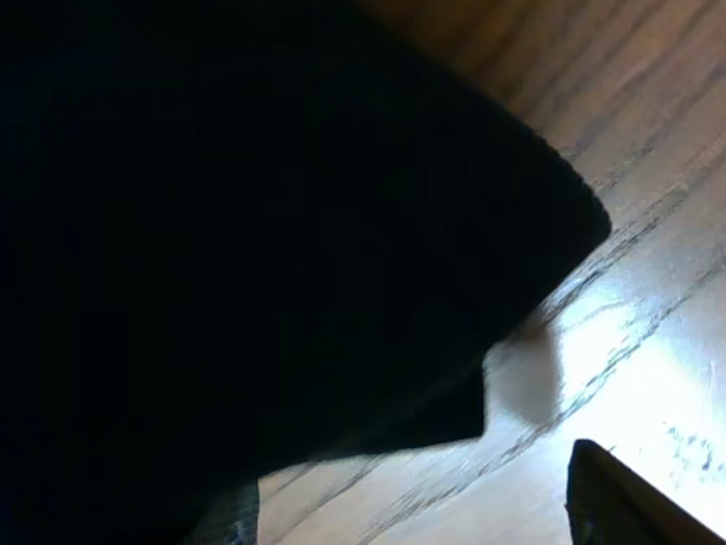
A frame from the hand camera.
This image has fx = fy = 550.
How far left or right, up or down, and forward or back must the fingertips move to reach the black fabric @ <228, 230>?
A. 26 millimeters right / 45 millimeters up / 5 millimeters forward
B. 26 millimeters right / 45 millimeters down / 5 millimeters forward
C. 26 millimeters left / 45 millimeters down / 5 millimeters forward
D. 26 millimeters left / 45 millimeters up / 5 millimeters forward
D.
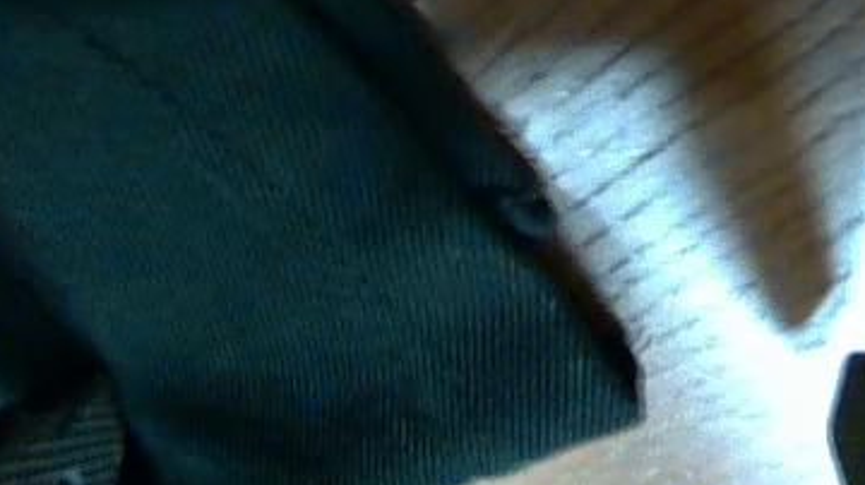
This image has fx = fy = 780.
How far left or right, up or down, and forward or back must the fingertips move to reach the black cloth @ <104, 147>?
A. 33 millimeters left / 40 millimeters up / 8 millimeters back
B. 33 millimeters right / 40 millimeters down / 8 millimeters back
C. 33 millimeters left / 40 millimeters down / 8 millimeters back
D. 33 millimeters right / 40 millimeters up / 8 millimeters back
A.
